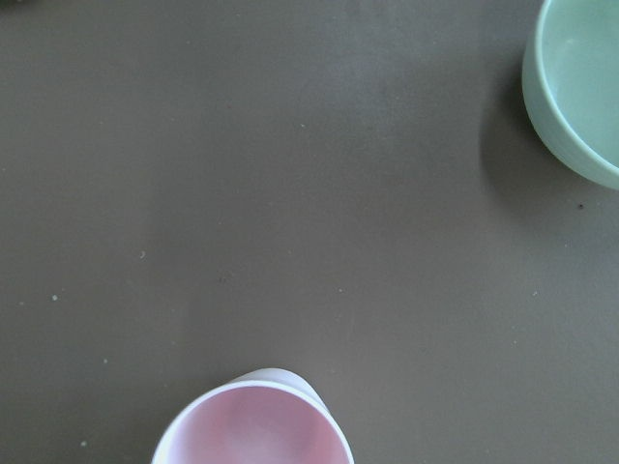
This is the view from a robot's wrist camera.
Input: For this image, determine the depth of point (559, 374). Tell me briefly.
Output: Point (559, 374) sits about 0.248 metres away.
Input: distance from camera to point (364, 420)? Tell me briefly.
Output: Maybe 0.245 metres.
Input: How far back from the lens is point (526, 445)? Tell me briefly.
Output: It's about 0.244 metres away.
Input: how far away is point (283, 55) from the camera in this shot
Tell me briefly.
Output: 0.272 metres or so.
